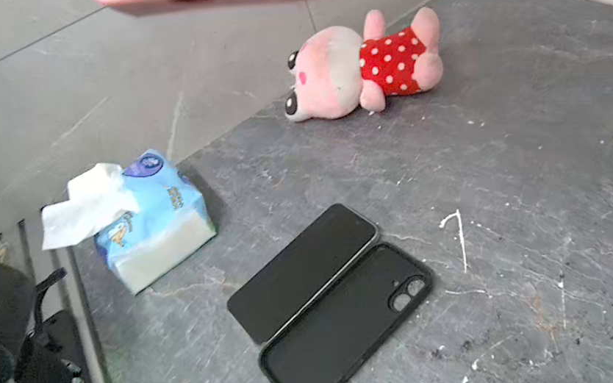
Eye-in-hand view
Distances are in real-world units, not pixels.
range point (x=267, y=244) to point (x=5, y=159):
371 mm
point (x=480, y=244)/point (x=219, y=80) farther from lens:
Point (x=219, y=80)
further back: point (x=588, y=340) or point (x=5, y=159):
Point (x=5, y=159)
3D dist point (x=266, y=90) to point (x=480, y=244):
474 mm
